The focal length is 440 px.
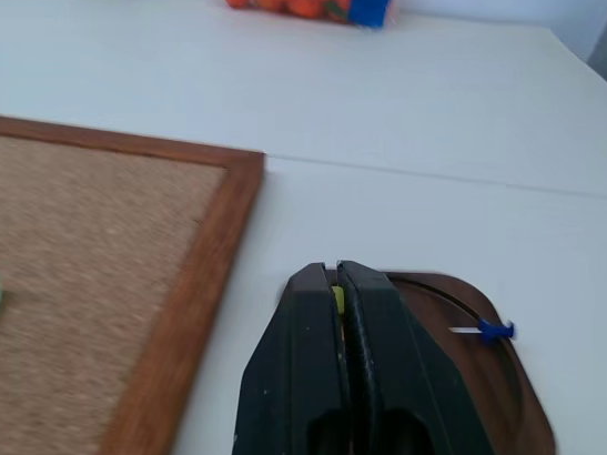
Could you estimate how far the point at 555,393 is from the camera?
0.164 m

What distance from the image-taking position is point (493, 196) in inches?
10.57

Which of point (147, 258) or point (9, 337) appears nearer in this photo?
point (9, 337)

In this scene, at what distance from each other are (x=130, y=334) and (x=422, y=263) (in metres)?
0.136

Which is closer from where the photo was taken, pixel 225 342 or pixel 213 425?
pixel 213 425

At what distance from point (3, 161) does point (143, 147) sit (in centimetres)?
7.2

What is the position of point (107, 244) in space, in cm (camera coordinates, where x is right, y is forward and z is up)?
(-8.5, 18.5, -0.7)

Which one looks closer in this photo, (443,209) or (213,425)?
(213,425)

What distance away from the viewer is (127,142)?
0.246 m

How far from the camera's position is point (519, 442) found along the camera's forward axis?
5.52 inches

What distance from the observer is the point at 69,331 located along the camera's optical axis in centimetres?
15.1

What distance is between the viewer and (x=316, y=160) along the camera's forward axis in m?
0.275

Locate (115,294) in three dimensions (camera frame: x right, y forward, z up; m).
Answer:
(-0.073, 0.165, -0.026)

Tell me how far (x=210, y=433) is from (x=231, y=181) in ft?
0.421

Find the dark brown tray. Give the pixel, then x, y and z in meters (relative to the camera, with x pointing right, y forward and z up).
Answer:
(492, 382), at (0.067, 0.155, -0.055)

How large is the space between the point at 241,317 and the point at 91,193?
0.337ft

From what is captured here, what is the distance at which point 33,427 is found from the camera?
0.124m

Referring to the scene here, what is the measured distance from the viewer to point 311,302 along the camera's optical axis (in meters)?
0.076
